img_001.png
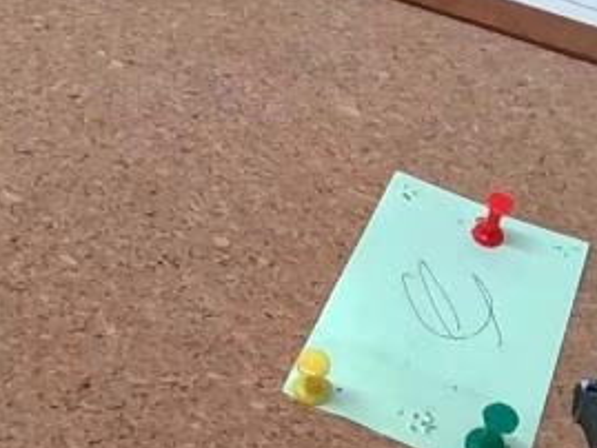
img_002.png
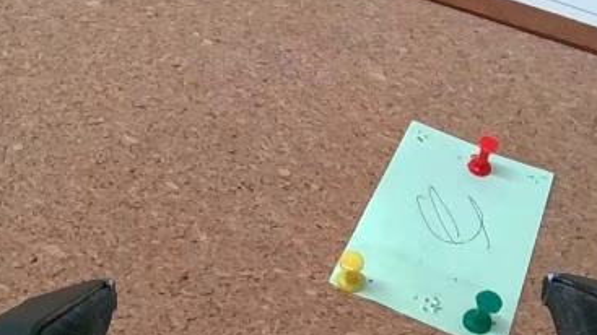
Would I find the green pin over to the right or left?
right

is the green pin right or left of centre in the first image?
right

